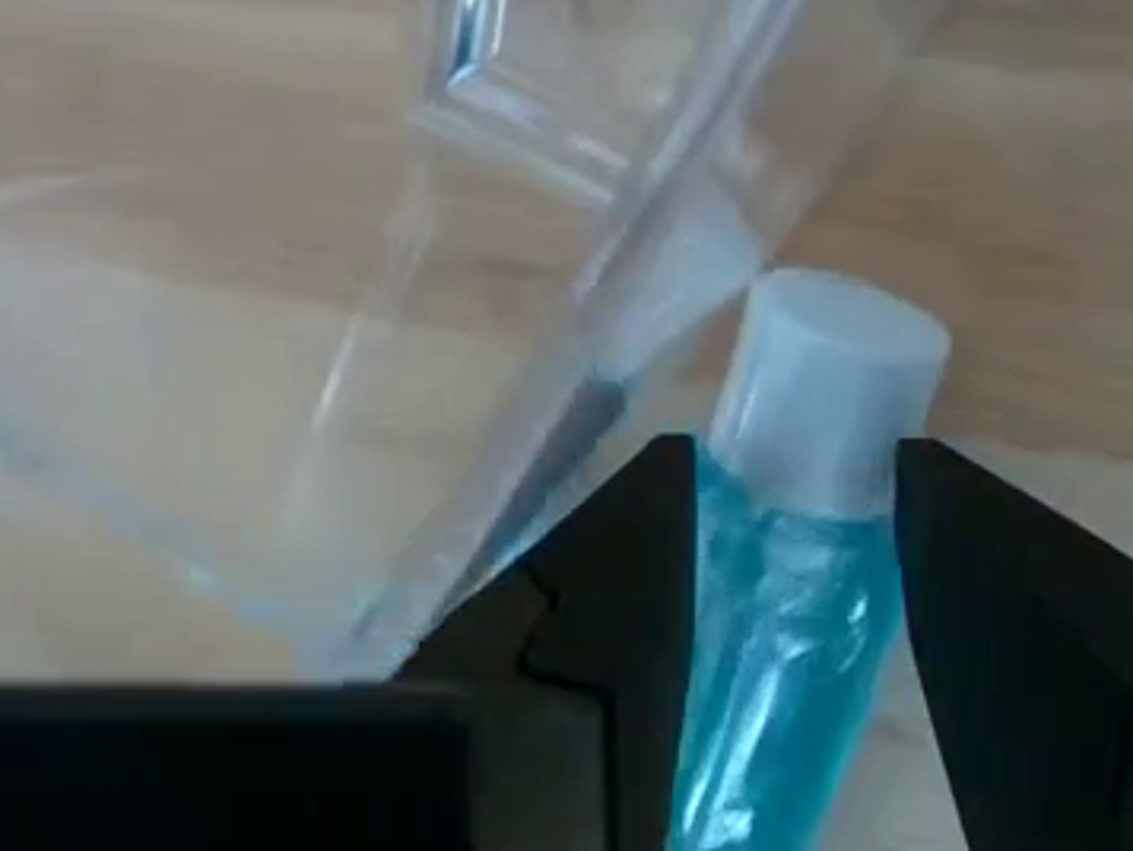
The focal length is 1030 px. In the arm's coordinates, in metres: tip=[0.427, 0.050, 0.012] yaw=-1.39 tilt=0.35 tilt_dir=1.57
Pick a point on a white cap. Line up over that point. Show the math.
White cap: at (842, 350)
Spot straight below the gripper: (829, 423)
Offset right in the picture ≈ 0.002 m
Offset up in the picture ≈ 0.009 m
Picture right, in the arm's axes = (cos(yaw), sin(yaw)) = (cos(-1.39), sin(-1.39)) = (0.180, -0.984)
Picture up, in the arm's axes = (-sin(yaw), cos(yaw)) = (0.984, 0.180)
Move = offset right × picture right + offset up × picture up = 0.002 × (0.180, -0.984) + 0.009 × (0.984, 0.180) = (0.009, 0.000) m
Goal = tip + move = (0.427, 0.050) + (0.009, 0.000) = (0.436, 0.050) m
Length of the move = √(0.009² + 0.000²) = 0.009 m
Lined up before the move (within 0.02 m)? 0.009 < 0.02, so yes
